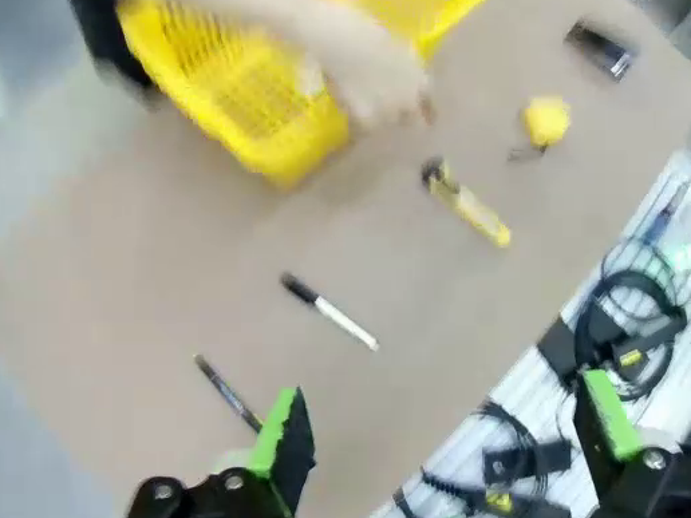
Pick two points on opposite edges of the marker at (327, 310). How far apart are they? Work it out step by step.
Actual size ~ 14.3 cm
Edges: (281, 275), (378, 348)
Apparent size = sqrt((378 - 281)**2 + (348 - 275)**2) = 121 px
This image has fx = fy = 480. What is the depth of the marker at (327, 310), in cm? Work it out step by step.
Distance = focal length * actual size / apparent size = 480 * 14.3 / 121 = 56.7 cm
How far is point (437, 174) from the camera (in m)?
0.617
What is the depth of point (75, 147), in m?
1.347
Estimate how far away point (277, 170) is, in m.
0.517
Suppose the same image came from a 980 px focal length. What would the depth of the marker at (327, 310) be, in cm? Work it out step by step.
Distance = focal length * actual size / apparent size = 980 * 14.3 / 121 = 115.8 cm
